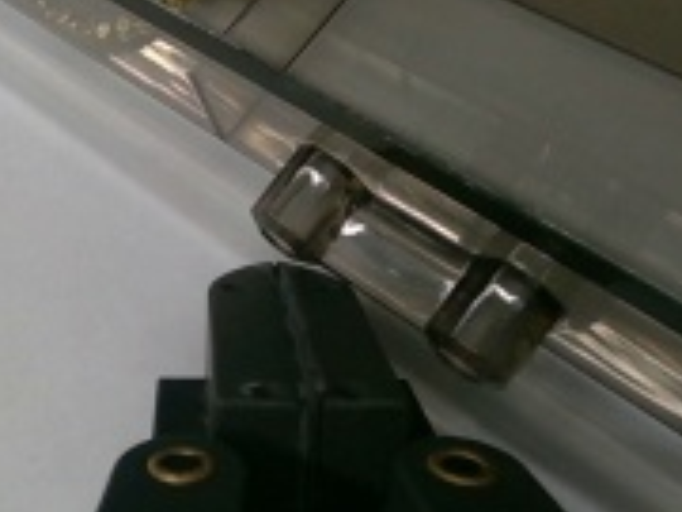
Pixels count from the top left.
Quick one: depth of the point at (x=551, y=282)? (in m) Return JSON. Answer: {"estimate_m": 0.084}
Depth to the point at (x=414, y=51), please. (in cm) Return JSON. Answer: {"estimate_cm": 12.6}
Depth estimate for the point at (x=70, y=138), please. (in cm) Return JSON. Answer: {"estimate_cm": 12.9}
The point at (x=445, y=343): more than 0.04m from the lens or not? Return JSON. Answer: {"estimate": true}
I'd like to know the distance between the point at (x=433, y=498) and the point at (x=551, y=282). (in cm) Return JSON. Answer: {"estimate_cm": 2.9}
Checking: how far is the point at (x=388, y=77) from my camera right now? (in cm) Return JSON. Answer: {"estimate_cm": 12.5}
